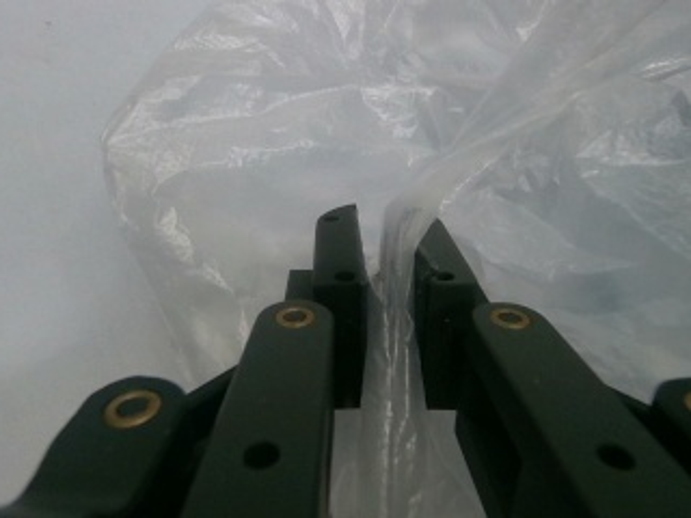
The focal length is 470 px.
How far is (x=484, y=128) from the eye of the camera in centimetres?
15.1

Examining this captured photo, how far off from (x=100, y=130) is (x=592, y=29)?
0.17m

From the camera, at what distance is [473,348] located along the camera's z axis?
74mm

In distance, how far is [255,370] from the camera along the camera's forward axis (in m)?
0.07

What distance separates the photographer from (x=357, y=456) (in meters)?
0.09

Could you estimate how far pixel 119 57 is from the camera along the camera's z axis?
5.44 inches

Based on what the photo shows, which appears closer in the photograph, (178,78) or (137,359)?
(137,359)

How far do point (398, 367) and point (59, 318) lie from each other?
0.245 ft

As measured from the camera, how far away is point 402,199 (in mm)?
131

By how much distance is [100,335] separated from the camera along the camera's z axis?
102 mm

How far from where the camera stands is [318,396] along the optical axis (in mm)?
61

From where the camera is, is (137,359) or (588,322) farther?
(588,322)

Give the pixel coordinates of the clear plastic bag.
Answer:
[318, 152]

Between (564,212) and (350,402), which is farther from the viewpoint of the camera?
(564,212)

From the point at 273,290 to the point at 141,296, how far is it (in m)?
0.03

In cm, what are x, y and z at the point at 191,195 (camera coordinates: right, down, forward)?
(-3.9, -1.6, 11.7)

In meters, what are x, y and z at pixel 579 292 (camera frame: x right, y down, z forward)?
(0.068, 0.010, 0.136)

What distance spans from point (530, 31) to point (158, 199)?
0.14 m
